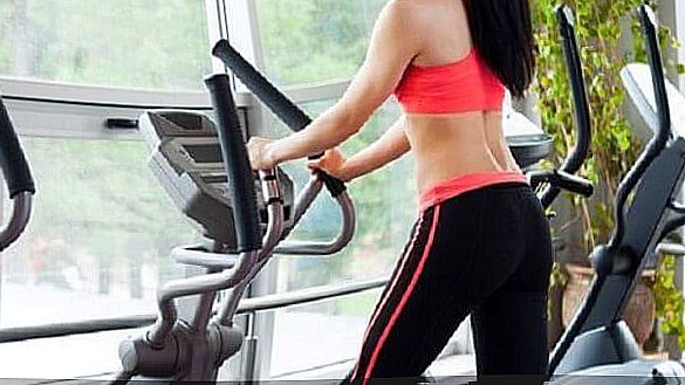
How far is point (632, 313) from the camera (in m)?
4.82
